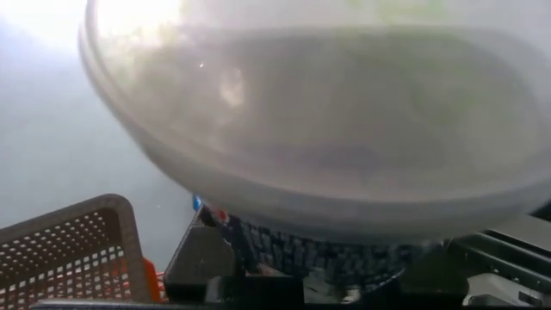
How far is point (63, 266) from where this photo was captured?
375 mm

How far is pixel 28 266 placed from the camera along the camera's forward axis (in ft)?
1.162

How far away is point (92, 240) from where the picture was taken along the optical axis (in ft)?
1.219

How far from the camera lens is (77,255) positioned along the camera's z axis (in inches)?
14.76

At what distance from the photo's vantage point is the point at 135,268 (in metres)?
0.326

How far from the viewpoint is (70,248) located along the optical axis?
14.37 inches

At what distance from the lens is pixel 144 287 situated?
31.4 centimetres

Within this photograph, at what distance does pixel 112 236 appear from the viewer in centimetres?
38.0

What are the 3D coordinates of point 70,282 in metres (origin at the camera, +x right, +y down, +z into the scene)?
(-0.272, 0.165, 0.374)

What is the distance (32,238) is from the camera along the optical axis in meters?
0.332
